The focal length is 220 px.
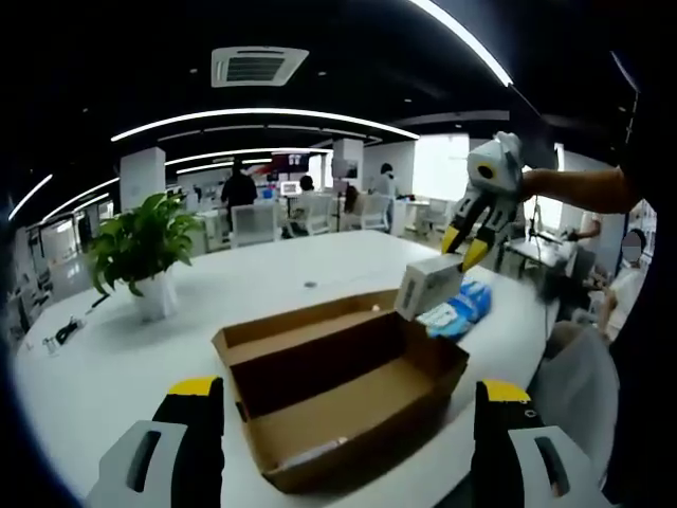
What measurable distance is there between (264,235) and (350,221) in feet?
5.058

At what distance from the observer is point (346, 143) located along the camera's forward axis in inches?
204.13

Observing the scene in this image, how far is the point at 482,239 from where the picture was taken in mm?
252

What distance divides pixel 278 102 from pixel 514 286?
179.74 inches

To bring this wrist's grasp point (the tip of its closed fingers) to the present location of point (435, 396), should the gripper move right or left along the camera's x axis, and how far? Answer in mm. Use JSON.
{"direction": "right", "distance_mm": 112}

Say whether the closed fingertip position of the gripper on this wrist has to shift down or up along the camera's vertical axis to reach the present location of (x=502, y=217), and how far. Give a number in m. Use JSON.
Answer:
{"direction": "up", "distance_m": 0.131}

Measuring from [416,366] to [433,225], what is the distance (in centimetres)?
452.6

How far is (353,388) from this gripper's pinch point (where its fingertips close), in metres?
0.236

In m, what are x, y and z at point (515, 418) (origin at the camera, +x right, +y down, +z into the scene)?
(0.062, 0.053, 0.053)

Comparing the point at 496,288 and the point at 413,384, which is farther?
the point at 496,288

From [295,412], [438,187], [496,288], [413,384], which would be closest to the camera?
[295,412]

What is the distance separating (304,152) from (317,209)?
3.622 feet

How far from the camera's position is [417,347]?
1.172ft

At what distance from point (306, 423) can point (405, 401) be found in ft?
0.497

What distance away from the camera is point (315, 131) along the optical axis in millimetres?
4748

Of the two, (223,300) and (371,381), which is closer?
(371,381)

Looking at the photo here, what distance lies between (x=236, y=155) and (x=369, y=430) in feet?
23.671

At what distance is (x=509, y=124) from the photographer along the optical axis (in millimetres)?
2680

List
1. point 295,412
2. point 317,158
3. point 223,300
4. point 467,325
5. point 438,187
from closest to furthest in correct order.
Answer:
point 295,412, point 467,325, point 223,300, point 438,187, point 317,158

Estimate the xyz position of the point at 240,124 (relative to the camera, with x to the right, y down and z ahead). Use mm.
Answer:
(-2426, -3376, 3641)

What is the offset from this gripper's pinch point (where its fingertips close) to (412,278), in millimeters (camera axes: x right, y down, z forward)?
(68, -48, 106)

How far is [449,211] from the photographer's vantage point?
162.03 inches

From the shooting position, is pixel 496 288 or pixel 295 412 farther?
pixel 496 288

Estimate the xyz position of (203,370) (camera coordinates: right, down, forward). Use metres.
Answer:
(-0.272, 0.174, 0.322)

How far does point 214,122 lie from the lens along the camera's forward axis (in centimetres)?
323.3

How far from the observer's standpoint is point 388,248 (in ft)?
3.469

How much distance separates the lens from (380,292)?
444 millimetres
